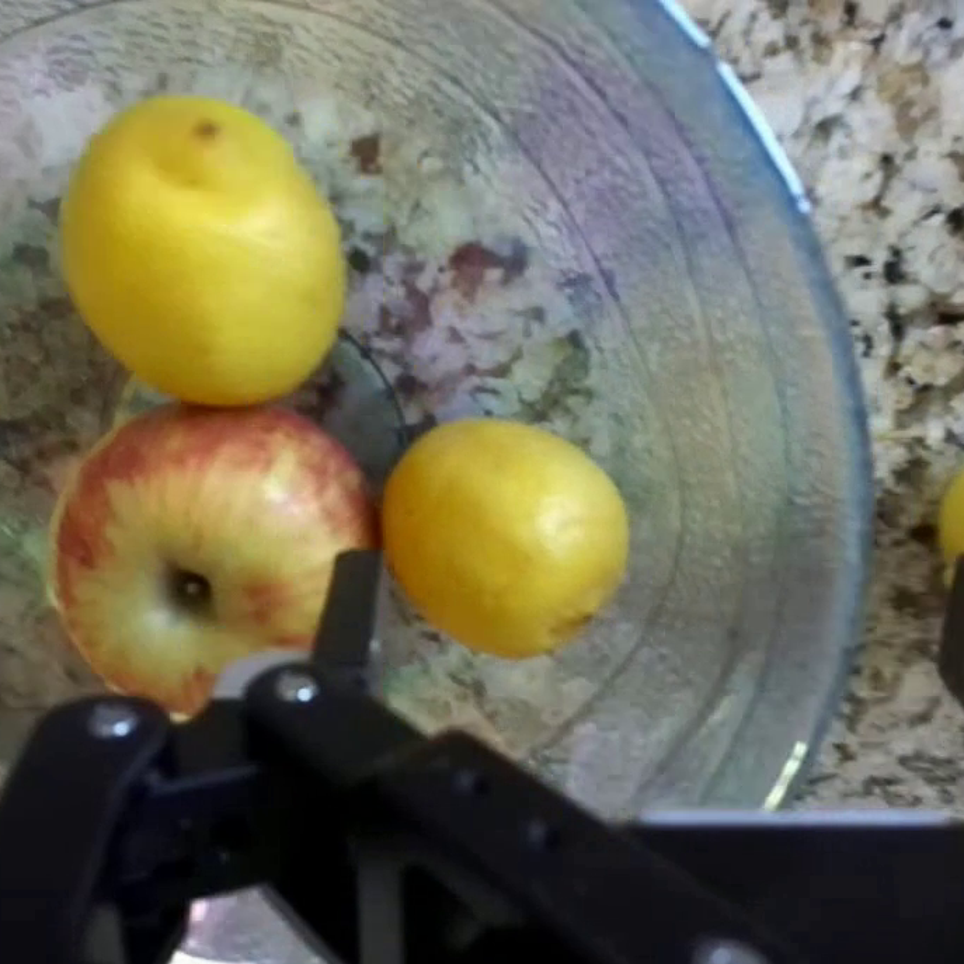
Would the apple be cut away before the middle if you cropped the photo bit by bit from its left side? Yes
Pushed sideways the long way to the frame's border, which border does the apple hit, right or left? Right
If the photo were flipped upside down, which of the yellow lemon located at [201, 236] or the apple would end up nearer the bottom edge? The yellow lemon
